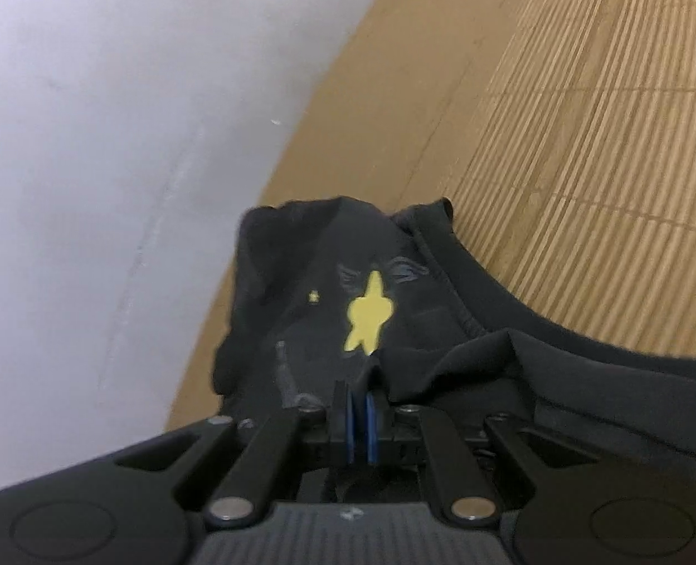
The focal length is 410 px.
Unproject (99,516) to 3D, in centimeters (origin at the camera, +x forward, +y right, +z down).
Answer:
(5.0, -4.0, 3.6)

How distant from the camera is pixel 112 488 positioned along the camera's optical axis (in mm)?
57

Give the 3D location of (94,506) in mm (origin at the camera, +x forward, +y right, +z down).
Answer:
(52, -43, 36)

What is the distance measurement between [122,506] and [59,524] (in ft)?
0.040

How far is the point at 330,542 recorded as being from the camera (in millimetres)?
50

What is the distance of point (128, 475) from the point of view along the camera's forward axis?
0.203 feet

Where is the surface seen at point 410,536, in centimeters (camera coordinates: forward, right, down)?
(5.1, 0.9, 3.6)

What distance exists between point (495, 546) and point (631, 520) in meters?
0.024

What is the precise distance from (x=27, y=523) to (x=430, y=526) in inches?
2.62

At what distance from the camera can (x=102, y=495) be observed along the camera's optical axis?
5.5cm

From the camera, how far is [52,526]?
4.5cm

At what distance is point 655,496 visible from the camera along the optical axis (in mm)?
50

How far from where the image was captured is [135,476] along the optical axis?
0.062 metres

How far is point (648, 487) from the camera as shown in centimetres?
5.3

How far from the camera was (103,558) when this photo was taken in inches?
1.63

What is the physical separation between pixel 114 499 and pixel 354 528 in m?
0.041
